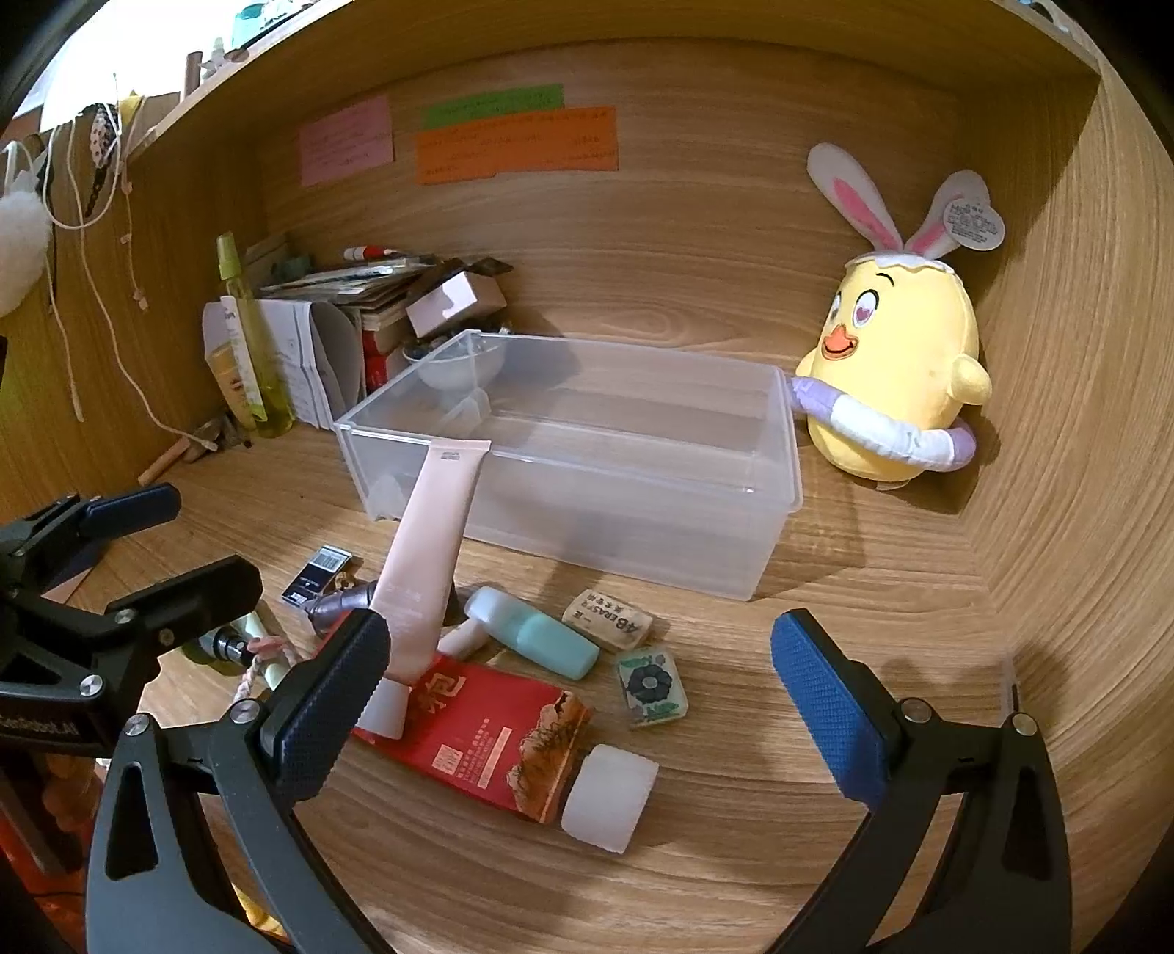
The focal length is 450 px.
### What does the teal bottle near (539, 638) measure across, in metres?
0.024 m

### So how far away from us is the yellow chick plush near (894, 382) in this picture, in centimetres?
23.3 cm

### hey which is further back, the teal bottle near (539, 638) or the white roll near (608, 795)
the teal bottle

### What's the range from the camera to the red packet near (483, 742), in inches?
6.0 in

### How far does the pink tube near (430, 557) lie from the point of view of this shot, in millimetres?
188 mm

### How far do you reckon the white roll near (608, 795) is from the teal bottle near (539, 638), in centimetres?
9.1 cm

